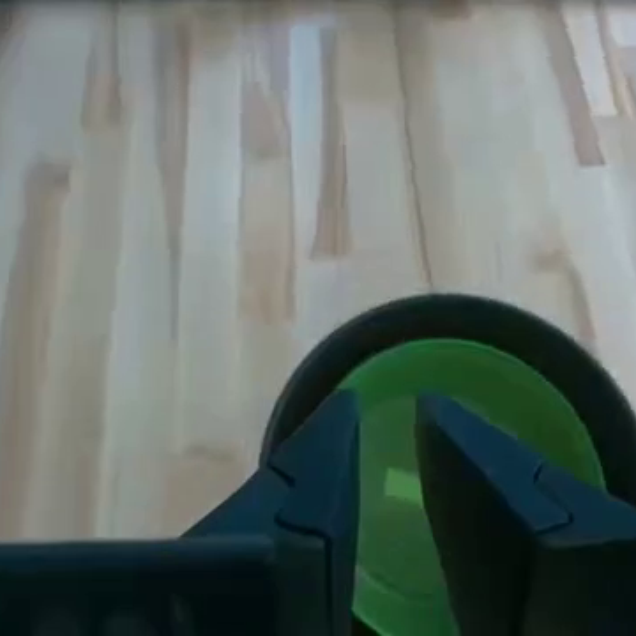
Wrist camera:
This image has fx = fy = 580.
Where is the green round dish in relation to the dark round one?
The green round dish is inside the dark round one.
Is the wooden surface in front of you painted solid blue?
No, the surface is bare-looking wood in light tan and pale brown tones.
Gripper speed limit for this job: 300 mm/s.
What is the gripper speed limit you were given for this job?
300 mm/s
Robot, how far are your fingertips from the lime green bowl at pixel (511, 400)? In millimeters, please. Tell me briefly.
My estimate: 148 mm.
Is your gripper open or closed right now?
It is open.
